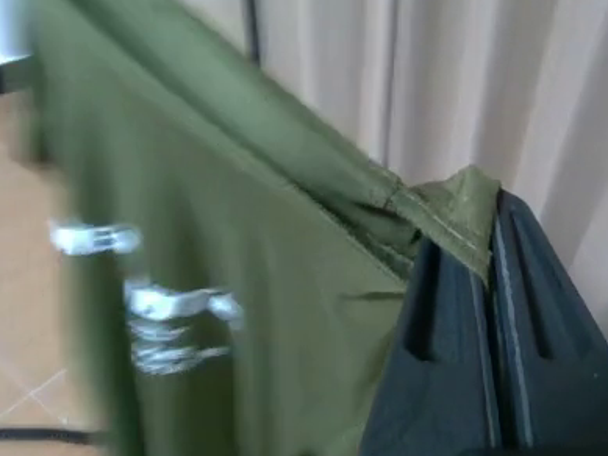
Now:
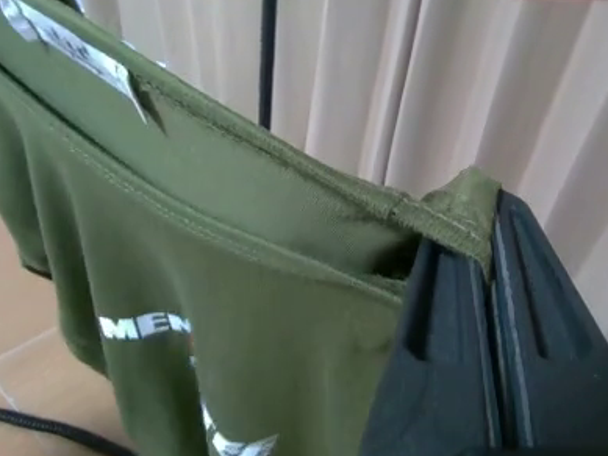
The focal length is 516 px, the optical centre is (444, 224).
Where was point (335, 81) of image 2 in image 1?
[325, 75]
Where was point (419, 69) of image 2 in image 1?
[405, 51]
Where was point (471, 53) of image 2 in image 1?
[454, 29]
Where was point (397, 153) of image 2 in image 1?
[395, 137]
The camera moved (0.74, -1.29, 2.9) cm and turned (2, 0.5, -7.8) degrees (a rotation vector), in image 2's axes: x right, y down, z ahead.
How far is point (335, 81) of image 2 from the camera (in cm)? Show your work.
In image 1: (325, 75)
Lens distortion: small
Corrected for the turn = (325, 75) rotated by (-2, -0.5, 7.8) degrees = (341, 79)
Shift in x = 341 − 335 = 6 px, too small to triangulate
Depth by eye ≈ 102.6 cm
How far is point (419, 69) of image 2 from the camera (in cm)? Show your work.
In image 1: (405, 51)
Lens distortion: small
Corrected for the turn = (405, 51) rotated by (-2, -0.5, 7.8) degrees = (423, 67)
Shift in x = 423 − 419 = 4 px, too small to triangulate
Depth by eye ≈ 91.0 cm
